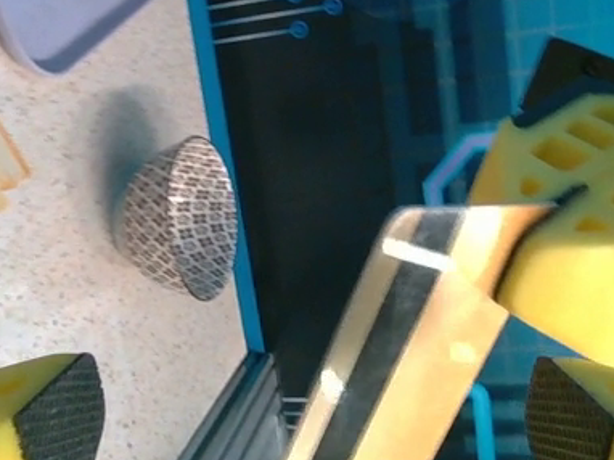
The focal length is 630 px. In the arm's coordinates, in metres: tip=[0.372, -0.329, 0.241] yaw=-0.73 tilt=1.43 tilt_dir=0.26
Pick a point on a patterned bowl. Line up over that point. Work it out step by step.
Patterned bowl: at (164, 230)
Where the gripper would land: (313, 388)
Offset right in the picture ~ 0.240 m (measured in the arm's xy plane; from this camera angle, the point appears left of the landing spot)
Offset up in the picture ~ 0.138 m
Picture right, in the arm's axes = (cos(yaw), sin(yaw)) = (cos(-0.73), sin(-0.73)) = (0.745, -0.667)
Picture up, in the arm's axes = (-sin(yaw), cos(yaw)) = (0.667, 0.745)
Move = offset right * picture right + offset up * picture up = 0.240 * (0.745, -0.667) + 0.138 * (0.667, 0.745) = (0.271, -0.057) m
New position = tip + move = (0.372, -0.329) + (0.271, -0.057) = (0.643, -0.386) m
Length of the move = sqrt(0.271**2 + (-0.057)**2) = 0.277 m
Lined up to begin with (within 0.02 m)? 0.277 >= 0.02, so no
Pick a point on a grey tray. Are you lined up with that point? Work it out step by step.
Grey tray: at (53, 5)
Where the gripper would land: (313, 388)
Offset right in the picture ~ 0.150 m (measured in the arm's xy plane; from this camera angle, the point appears left of the landing spot)
Offset up in the picture ~ 0.262 m
Picture right, in the arm's axes = (cos(yaw), sin(yaw)) = (cos(-0.73), sin(-0.73)) = (0.745, -0.667)
Picture up, in the arm's axes = (-sin(yaw), cos(yaw)) = (0.667, 0.745)
Move = offset right * picture right + offset up * picture up = 0.150 * (0.745, -0.667) + 0.262 * (0.667, 0.745) = (0.287, 0.095) m
New position = tip + move = (0.372, -0.329) + (0.287, 0.095) = (0.659, -0.234) m
Length of the move = sqrt(0.287**2 + 0.095**2) = 0.302 m
Lined up (within 0.02 m)? 0.302 >= 0.02, so no
